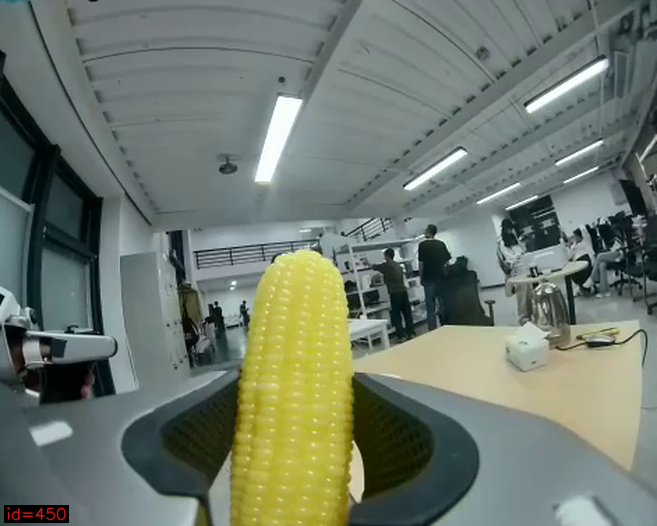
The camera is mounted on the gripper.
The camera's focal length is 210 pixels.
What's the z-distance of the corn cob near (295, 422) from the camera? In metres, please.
0.06 m

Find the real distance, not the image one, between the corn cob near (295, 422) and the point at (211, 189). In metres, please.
3.24 m

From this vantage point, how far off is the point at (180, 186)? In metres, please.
2.33 m

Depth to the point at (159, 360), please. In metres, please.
1.53 m

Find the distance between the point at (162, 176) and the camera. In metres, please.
2.01 m

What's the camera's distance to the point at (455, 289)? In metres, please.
2.37 m

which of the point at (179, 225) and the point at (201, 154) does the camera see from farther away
the point at (179, 225)

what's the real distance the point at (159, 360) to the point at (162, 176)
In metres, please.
2.14 m

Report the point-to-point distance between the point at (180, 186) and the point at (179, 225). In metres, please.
0.84 m

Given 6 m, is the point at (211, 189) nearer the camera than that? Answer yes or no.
yes

